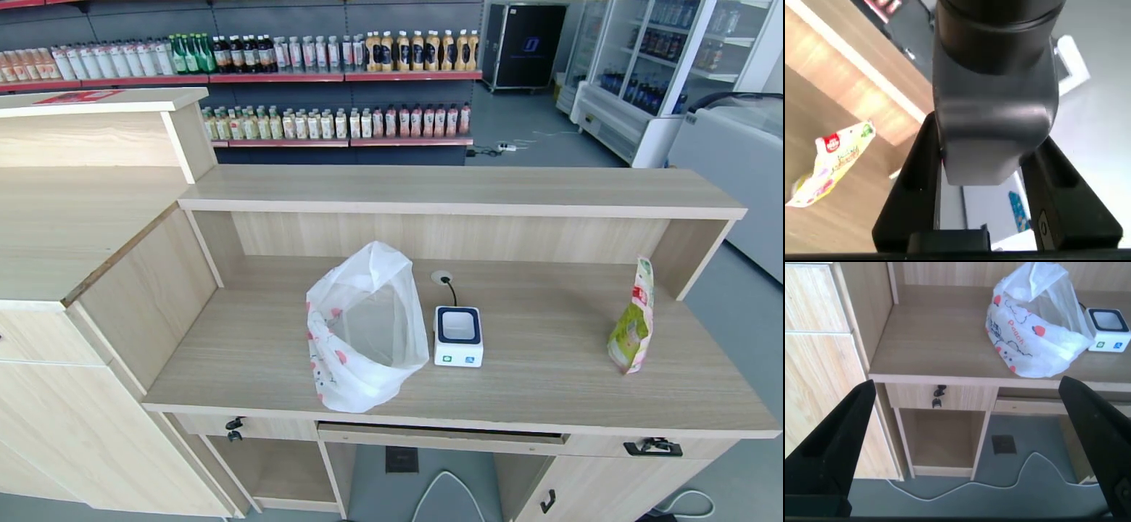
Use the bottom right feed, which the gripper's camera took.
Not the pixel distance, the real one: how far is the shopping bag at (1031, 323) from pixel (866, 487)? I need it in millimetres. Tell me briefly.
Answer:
888 millimeters
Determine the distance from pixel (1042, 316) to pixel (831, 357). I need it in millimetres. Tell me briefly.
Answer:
Close to 521 millimeters.
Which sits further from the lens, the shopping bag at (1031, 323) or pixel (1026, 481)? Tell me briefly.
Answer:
Pixel (1026, 481) is farther.
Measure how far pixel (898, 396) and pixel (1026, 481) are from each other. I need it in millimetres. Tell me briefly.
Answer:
717 millimeters
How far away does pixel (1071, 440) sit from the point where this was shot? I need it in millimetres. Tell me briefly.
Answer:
Approximately 1077 millimeters.
